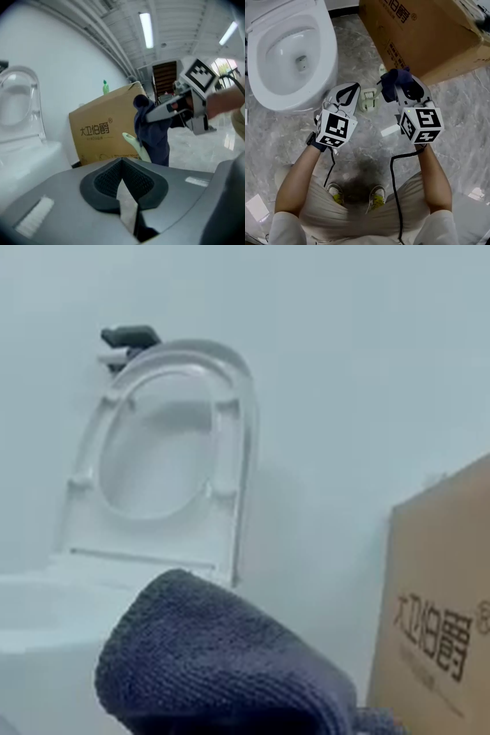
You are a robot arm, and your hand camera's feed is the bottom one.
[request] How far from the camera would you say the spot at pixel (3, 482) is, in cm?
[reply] 108.3
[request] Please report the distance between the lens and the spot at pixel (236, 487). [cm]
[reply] 61.8
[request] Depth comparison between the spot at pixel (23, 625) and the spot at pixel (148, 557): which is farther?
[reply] spot at pixel (148, 557)
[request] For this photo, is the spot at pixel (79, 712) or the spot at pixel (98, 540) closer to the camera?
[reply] spot at pixel (79, 712)
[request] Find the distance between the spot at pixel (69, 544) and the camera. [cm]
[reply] 64.9
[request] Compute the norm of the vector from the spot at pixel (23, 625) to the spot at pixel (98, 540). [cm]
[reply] 20.9
